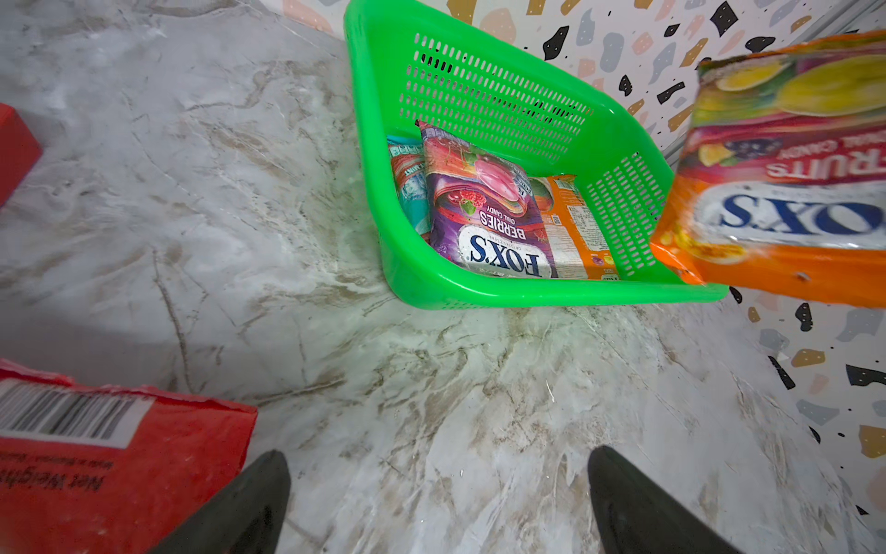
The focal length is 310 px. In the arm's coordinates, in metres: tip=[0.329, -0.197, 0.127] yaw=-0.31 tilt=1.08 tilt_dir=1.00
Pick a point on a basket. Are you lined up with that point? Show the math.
Basket: at (435, 72)
Spot straight below the gripper: (354, 478)
Gap right in the picture ≈ 0.016 m
Gap up in the picture ≈ 0.308 m
Picture right, in the arm's axes = (cos(yaw), sin(yaw)) = (cos(-0.31), sin(-0.31)) = (0.952, -0.305)
Picture up, in the arm's axes = (-sin(yaw), cos(yaw)) = (0.305, 0.952)
Move = gap right × picture right + gap up × picture up = 0.016 × (0.952, -0.305) + 0.308 × (0.305, 0.952) = (0.109, 0.288) m
New position = tip + move = (0.329, -0.197) + (0.109, 0.288) = (0.438, 0.091) m
Length of the move = √(0.109² + 0.288²) = 0.308 m
Lined up (within 0.02 m)? 0.308 ≥ 0.02, so no
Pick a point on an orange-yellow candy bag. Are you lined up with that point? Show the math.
Orange-yellow candy bag: at (770, 222)
Spot straight below the gripper: (354, 478)
Gap right in the picture ≈ 0.181 m
Gap up in the picture ≈ 0.116 m
Picture right, in the arm's axes = (cos(yaw), sin(yaw)) = (cos(-0.31), sin(-0.31)) = (0.952, -0.305)
Picture up, in the arm's axes = (-sin(yaw), cos(yaw)) = (0.305, 0.952)
Move = gap right × picture right + gap up × picture up = 0.181 × (0.952, -0.305) + 0.116 × (0.305, 0.952) = (0.208, 0.055) m
New position = tip + move = (0.329, -0.197) + (0.208, 0.055) = (0.537, -0.142) m
Length of the move = √(0.208² + 0.055²) = 0.215 m
Lined up (within 0.02 m)? 0.215 ≥ 0.02, so no
